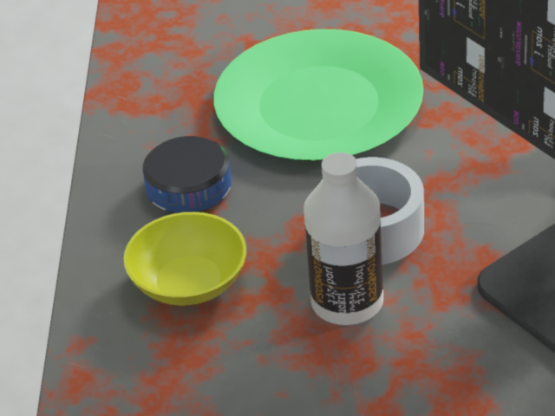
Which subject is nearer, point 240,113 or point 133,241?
point 133,241

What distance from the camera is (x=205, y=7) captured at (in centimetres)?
196.8

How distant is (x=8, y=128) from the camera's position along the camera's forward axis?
3.011 m

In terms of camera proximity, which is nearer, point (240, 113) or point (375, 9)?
point (240, 113)

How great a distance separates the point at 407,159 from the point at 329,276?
0.799ft

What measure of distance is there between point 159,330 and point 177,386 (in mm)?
73

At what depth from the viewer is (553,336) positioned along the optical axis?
1.546 metres

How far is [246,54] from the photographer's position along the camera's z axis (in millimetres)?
1869

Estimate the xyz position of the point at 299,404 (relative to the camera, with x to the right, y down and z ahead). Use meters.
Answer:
(0.019, 0.170, 1.521)

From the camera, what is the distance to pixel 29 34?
321.1 cm

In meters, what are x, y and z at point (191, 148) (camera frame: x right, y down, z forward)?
(-0.085, -0.058, 1.732)

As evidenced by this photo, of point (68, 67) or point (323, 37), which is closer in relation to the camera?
point (323, 37)

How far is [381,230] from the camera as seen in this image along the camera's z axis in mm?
1614

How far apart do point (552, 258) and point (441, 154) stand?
190mm

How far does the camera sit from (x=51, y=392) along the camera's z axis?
1.551 metres

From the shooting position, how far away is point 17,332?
2.645 metres

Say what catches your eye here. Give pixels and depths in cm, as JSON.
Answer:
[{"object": "bottle", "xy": [343, 244], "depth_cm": 152.1}, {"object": "bowl", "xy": [186, 257], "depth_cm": 166.2}]

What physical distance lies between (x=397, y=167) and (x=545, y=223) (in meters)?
0.150
